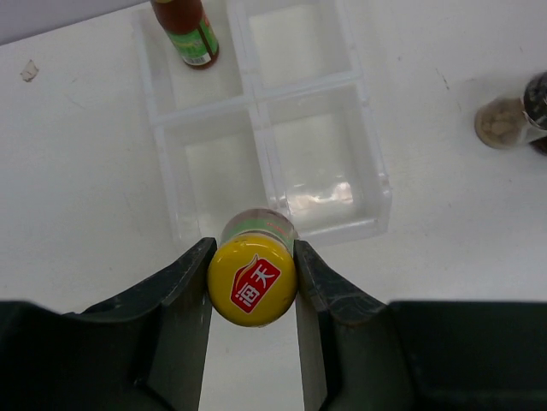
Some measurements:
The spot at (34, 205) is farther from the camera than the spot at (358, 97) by 99 mm.
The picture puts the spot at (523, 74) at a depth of 431 mm.
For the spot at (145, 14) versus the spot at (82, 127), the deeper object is the spot at (82, 127).
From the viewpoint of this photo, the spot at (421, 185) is 432 mm away.
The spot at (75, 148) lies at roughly 468 mm from the camera.
